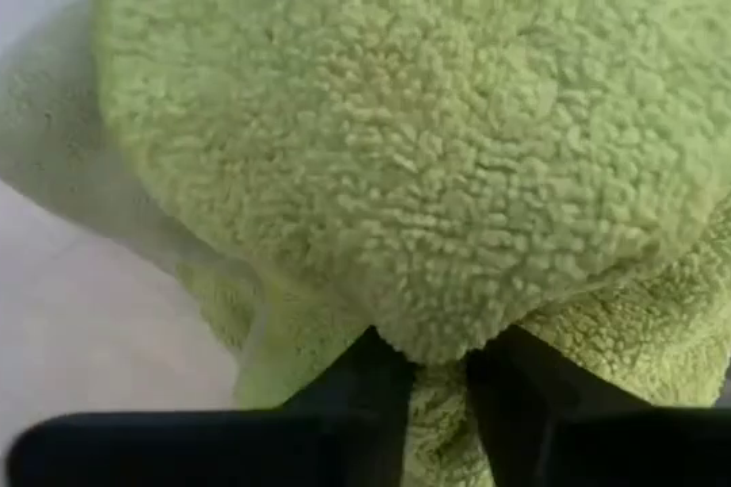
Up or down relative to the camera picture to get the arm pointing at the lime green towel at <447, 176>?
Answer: up
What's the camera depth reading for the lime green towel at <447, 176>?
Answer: roughly 7.8 cm
